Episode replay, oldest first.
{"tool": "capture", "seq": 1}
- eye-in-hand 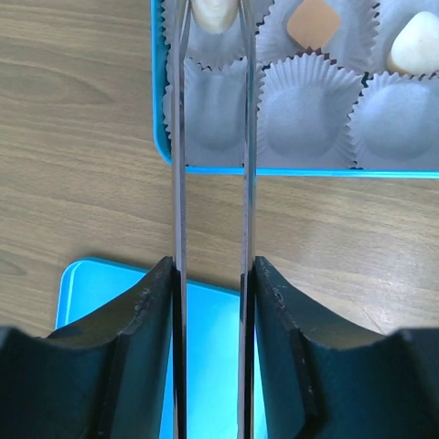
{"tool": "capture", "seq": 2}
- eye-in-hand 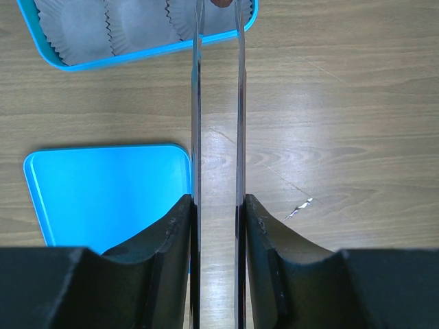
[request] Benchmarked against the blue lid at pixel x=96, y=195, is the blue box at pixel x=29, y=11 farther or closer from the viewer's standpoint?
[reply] closer
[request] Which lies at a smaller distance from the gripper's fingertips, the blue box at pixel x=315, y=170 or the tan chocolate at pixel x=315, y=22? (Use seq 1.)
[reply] the blue box
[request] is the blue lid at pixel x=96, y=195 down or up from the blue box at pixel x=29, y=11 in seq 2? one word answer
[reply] down
